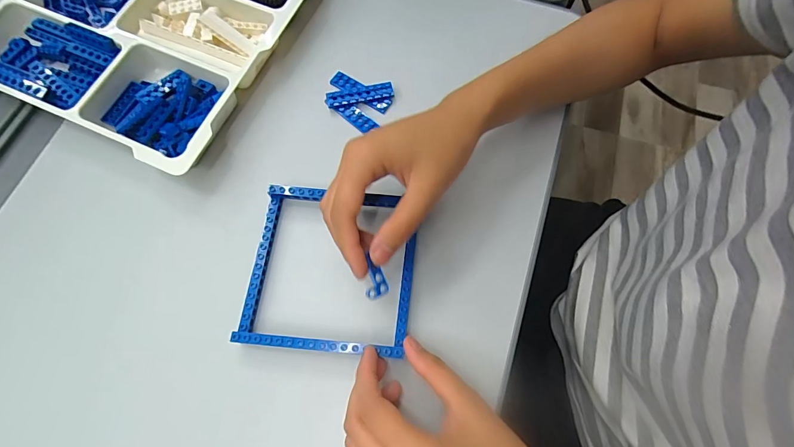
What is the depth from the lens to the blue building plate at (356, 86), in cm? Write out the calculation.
Opposite edges: (329, 81), (393, 96)
Physical span across the view ≈ 6.3 cm
Span in the image = √((393 − 329)² + (96 − 81)²) = 66 px
Focal length ≈ 390 px
Distance from the camera = focal length × physical span ÷ span in the image = 390 × 6.3 ÷ 66 = 37.2 cm
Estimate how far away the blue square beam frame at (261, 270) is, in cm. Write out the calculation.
Opposite edges: (253, 263), (413, 278)
Physical span across the view ≈ 12.7 cm
Span in the image = √((413 − 253)² + (278 − 263)²) = 161 px
Distance from the camera = focal length × physical span ÷ span in the image = 390 × 12.7 ÷ 161 = 30.8 cm
